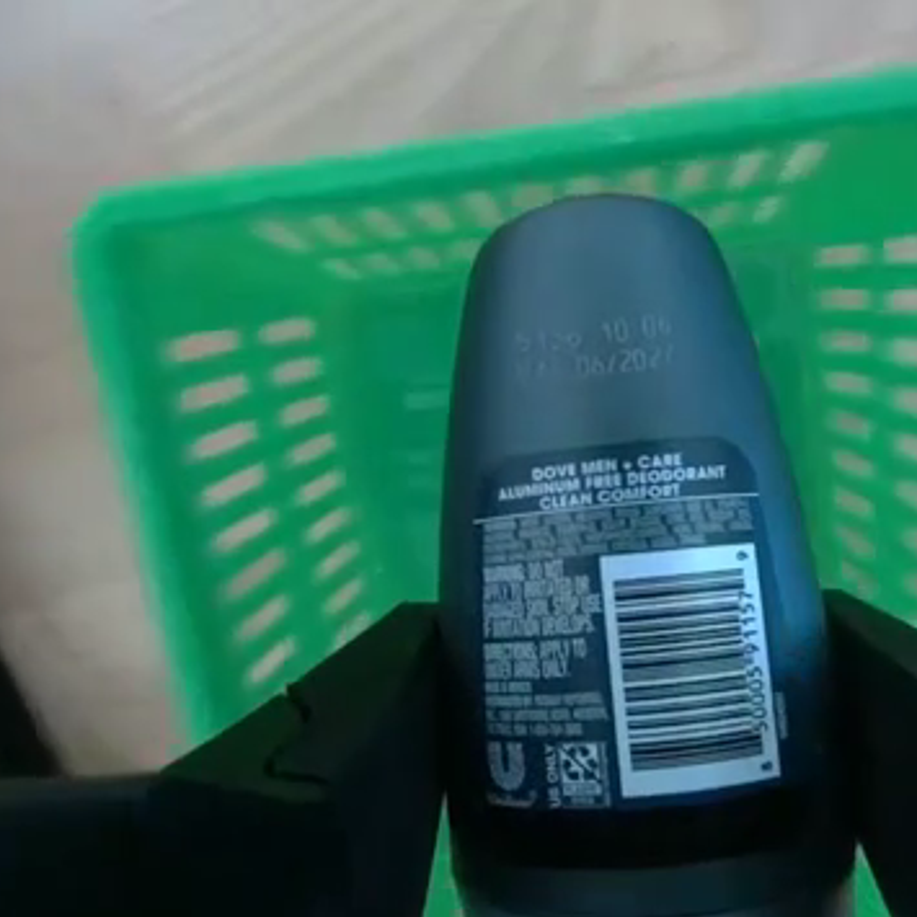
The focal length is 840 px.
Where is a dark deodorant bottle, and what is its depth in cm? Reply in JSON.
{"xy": [636, 647], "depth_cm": 8.0}
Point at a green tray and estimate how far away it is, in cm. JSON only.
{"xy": [269, 275], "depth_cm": 14.1}
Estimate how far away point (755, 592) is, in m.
0.083
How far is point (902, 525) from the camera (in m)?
0.136
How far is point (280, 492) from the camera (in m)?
0.149
